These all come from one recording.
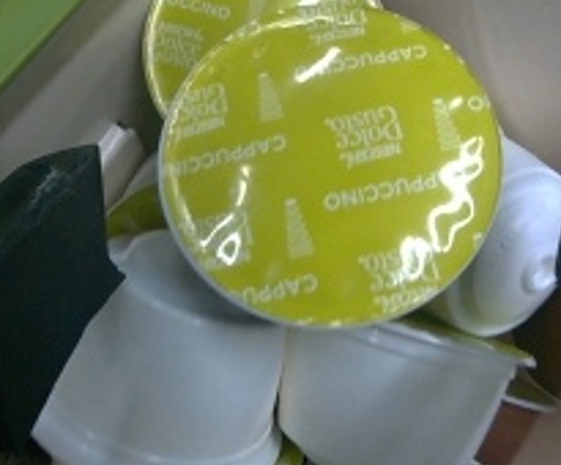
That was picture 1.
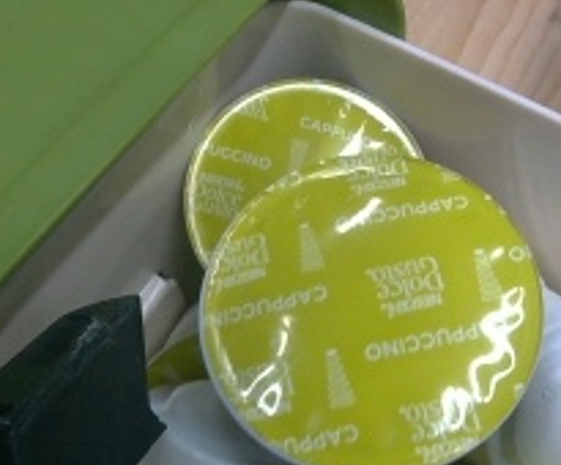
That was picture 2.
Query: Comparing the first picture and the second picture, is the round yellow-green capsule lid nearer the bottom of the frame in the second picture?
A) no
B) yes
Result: B
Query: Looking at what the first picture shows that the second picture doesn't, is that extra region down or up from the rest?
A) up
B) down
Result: B
